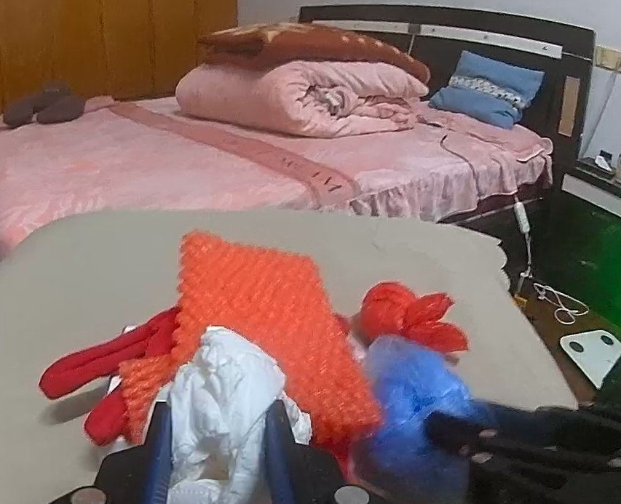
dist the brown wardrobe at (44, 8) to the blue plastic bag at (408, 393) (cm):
330.4
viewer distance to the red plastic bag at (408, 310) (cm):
32.6
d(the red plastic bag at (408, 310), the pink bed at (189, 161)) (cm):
78.6
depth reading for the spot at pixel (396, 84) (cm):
142.9
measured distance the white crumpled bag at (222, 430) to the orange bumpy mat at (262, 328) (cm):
10.2
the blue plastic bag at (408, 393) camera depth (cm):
22.8
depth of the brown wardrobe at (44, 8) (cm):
234.0
